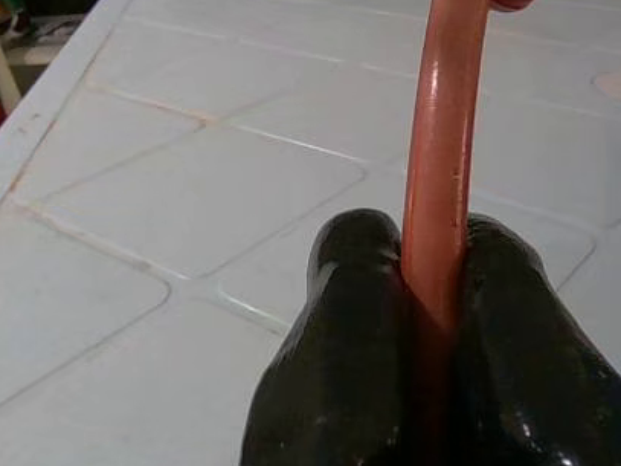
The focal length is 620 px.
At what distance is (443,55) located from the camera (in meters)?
0.082

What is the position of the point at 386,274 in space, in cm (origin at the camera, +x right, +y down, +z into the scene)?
(0.9, 0.5, 7.4)

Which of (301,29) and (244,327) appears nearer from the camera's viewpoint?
(244,327)

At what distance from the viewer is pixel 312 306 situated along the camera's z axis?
0.072m

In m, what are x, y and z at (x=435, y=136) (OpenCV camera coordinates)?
(0.016, -0.012, 0.079)

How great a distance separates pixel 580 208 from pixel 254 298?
0.486ft

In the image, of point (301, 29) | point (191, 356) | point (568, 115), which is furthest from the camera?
point (301, 29)

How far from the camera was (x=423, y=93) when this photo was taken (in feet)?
0.272

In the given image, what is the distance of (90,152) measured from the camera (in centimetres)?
34.8

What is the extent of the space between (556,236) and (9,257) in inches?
8.88

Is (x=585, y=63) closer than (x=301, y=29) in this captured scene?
Yes

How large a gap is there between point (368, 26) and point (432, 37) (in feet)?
1.417

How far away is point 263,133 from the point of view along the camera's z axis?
0.350 metres

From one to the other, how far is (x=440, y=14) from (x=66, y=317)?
0.195m

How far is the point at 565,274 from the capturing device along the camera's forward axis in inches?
9.14

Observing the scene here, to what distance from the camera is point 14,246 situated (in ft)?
0.912

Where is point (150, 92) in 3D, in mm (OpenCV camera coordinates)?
(-102, -90, 410)

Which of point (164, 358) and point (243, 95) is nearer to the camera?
point (164, 358)

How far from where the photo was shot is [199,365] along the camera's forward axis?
0.212 meters

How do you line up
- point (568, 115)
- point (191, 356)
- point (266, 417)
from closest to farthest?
point (266, 417) < point (191, 356) < point (568, 115)

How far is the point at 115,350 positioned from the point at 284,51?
0.296 meters

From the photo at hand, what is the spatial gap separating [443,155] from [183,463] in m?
0.137

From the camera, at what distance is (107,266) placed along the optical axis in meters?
0.260
